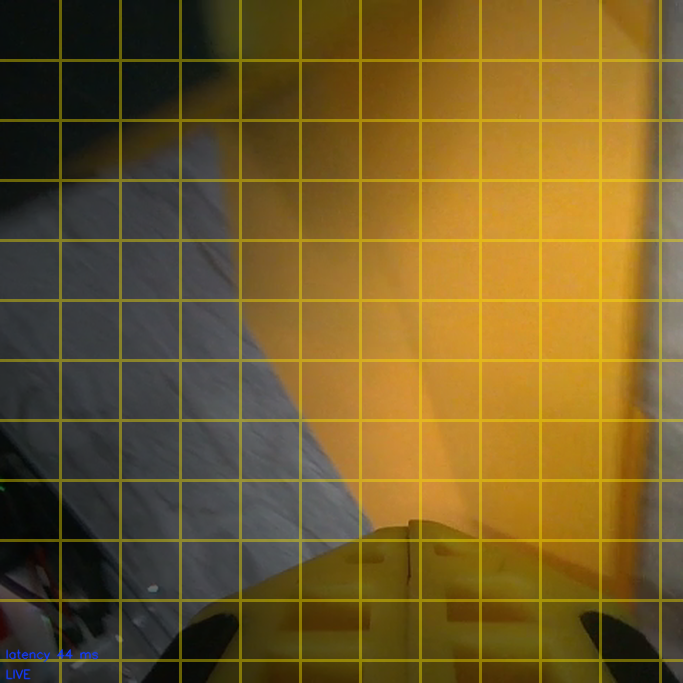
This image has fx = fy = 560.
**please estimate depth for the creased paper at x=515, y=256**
3.3 inches

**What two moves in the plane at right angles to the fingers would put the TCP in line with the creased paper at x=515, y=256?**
right 0.6 inches, then up 1.9 inches

